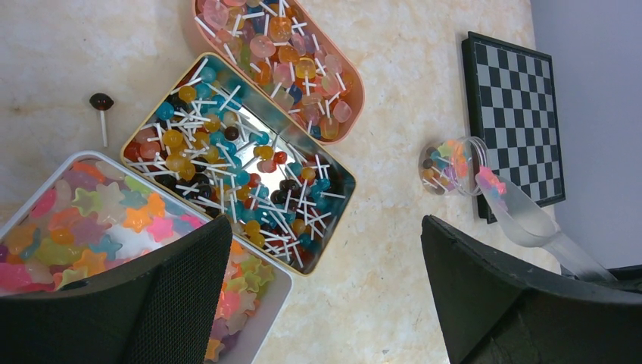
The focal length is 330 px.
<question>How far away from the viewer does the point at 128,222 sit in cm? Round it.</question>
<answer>approximately 26 centimetres</answer>
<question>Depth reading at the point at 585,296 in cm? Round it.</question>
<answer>approximately 6 centimetres</answer>
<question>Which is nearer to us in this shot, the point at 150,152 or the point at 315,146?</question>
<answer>the point at 150,152</answer>
